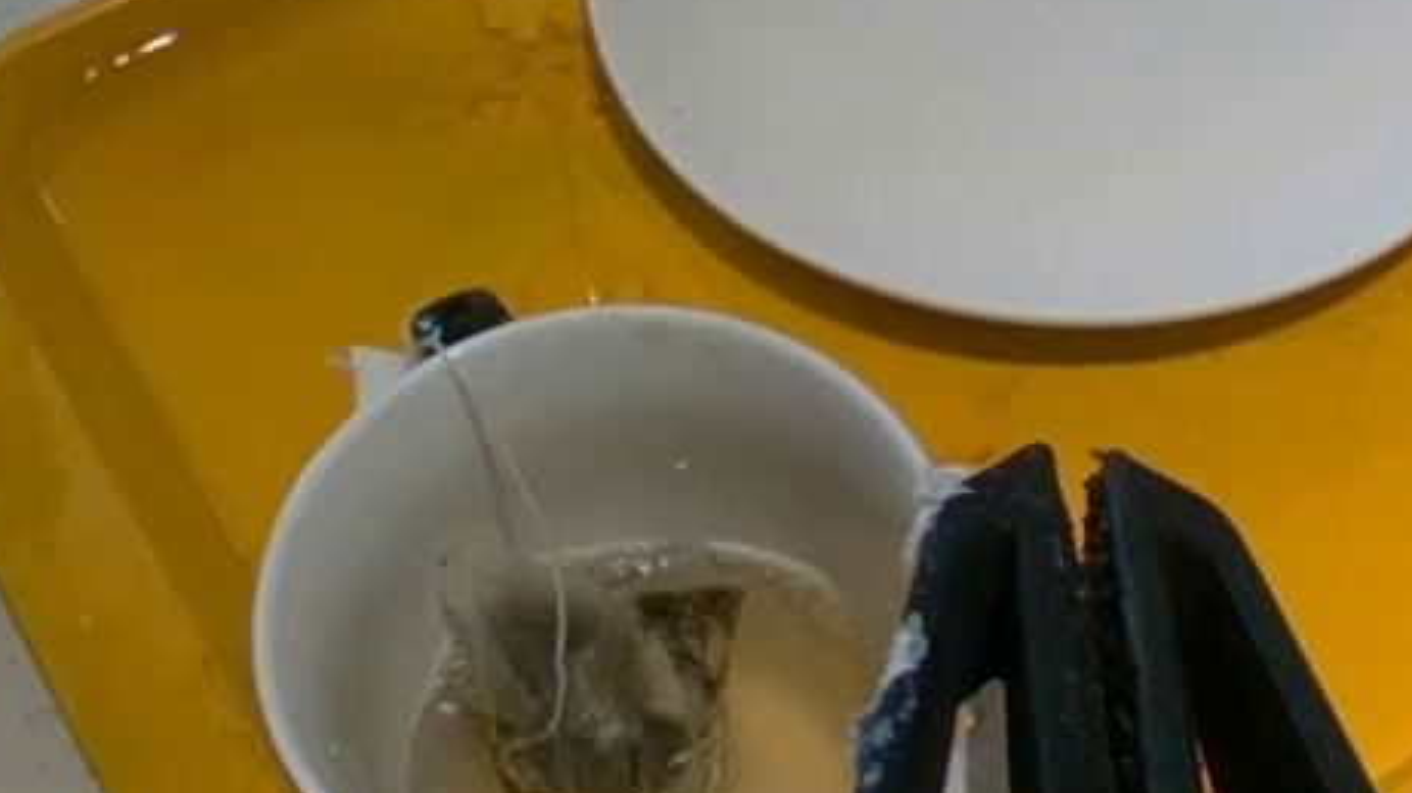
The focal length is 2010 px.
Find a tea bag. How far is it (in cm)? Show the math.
Location: (595, 632)
Edge pixels: (446, 616), (733, 631)
Size in the image = √((733 - 446)² + (631 - 616)²) = 287 px
True size ≈ 4.5 cm
Depth = focal length · true size / size in the image = 2010 · 4.5 / 287 = 31.5 cm
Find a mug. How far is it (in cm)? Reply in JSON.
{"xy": [690, 433], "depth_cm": 28.8}
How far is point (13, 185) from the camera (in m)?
0.404
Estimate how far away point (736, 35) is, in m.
0.418
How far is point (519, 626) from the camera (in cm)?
30.5
